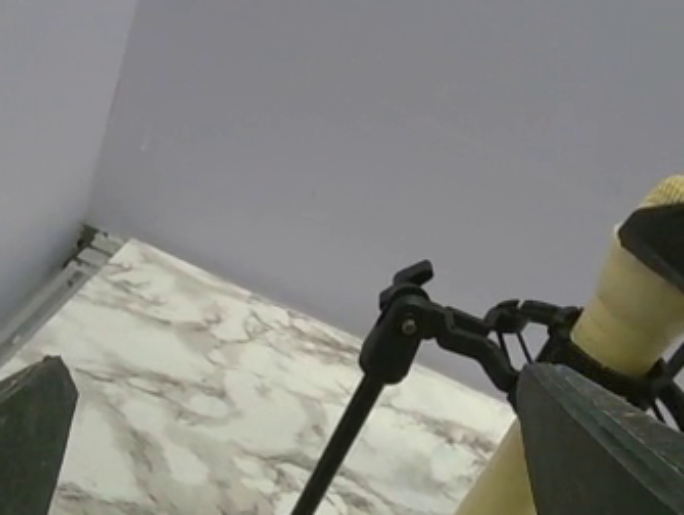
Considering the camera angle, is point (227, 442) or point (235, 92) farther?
point (235, 92)

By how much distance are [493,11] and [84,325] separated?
44.2 cm

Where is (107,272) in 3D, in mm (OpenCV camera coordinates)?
(-226, 15, 766)

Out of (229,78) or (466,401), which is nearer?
(229,78)

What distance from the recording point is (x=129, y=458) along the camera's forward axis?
589 mm

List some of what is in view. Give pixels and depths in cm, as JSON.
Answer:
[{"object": "stand", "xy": [309, 491], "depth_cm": 37.3}, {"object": "microphone", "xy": [619, 313], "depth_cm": 30.1}]

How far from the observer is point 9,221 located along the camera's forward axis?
2.113 ft

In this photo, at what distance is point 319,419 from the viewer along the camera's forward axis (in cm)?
70.6

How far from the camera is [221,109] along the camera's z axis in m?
0.765

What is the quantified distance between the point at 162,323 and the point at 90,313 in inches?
2.53

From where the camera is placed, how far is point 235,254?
0.831 m

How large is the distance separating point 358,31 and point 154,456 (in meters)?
0.399

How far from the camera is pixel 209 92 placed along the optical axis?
29.93 inches

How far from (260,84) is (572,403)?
664mm

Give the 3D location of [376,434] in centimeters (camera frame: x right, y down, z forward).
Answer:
(3.1, 16.0, 72.0)

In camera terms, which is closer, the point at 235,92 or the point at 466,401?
the point at 235,92

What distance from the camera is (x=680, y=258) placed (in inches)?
10.93

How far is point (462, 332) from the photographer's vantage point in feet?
1.049
